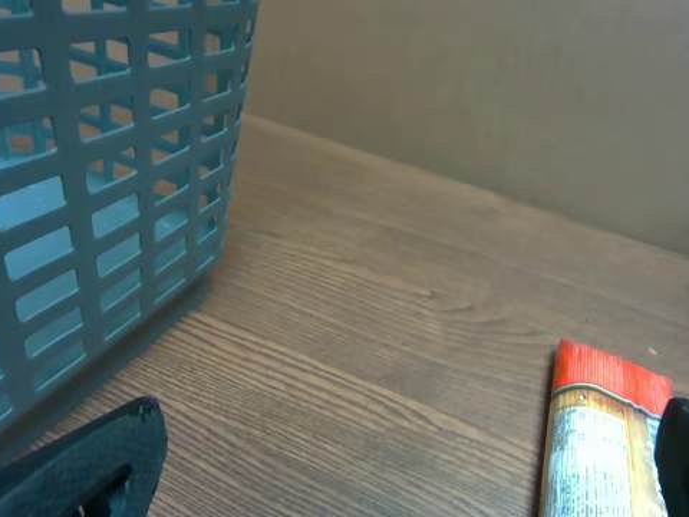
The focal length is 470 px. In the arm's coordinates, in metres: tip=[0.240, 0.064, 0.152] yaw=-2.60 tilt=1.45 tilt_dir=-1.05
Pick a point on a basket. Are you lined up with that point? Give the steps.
Basket: at (94, 86)
Where the gripper would land, going straight down: below the picture
Offset right in the picture ≈ -0.120 m
Offset up in the picture ≈ 0.118 m
Picture right, in the arm's axes = (cos(yaw), sin(yaw)) = (cos(-2.60), sin(-2.60)) = (-0.857, -0.516)
Picture up, in the arm's axes = (-sin(yaw), cos(yaw)) = (0.516, -0.857)
Move = offset right * picture right + offset up * picture up = -0.120 * (-0.857, -0.516) + 0.118 * (0.516, -0.857) = (0.164, -0.039) m
Target = tip + move = (0.240, 0.064) + (0.164, -0.039) = (0.404, 0.025) m
Distance to move = sqrt(0.164^2 + (-0.039)^2) = 0.169 m
Lined up (within 0.02 m)? 0.169 >= 0.02, so no
